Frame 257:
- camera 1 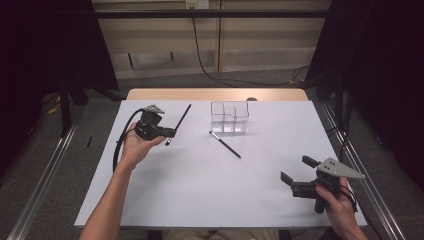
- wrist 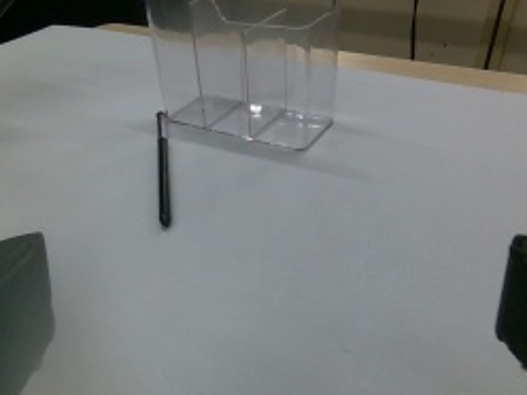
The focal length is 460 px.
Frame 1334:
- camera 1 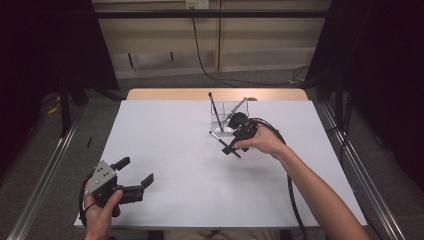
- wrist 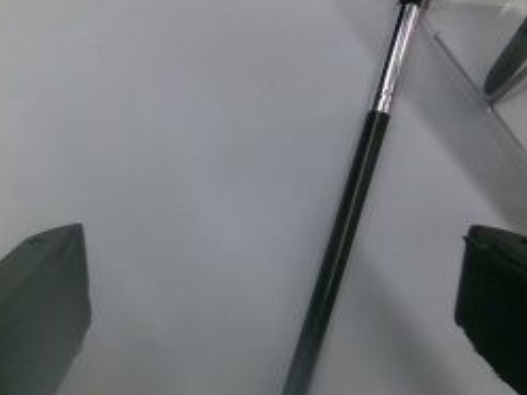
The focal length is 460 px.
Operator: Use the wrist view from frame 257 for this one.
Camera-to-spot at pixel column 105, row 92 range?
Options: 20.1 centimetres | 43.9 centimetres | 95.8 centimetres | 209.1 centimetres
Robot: 43.9 centimetres
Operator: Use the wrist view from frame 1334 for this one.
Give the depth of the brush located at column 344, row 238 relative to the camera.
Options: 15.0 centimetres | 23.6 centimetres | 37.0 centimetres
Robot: 15.0 centimetres
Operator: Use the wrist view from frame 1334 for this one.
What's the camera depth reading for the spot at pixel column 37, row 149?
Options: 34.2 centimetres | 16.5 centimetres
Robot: 16.5 centimetres
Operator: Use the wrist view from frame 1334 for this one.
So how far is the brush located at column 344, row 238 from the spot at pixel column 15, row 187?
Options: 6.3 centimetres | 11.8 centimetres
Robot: 11.8 centimetres
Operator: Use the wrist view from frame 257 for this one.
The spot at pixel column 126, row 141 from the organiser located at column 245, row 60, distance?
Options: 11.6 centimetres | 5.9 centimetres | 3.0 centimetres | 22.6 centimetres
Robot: 11.6 centimetres
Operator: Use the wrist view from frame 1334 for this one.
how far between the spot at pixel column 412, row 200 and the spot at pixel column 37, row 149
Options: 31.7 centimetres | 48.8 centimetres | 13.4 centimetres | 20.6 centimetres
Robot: 13.4 centimetres
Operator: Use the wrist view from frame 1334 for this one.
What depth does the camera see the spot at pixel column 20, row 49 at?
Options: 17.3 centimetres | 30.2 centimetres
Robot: 17.3 centimetres
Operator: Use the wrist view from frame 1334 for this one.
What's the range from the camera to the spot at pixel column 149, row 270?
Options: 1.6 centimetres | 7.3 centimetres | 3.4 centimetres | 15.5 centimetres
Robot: 15.5 centimetres
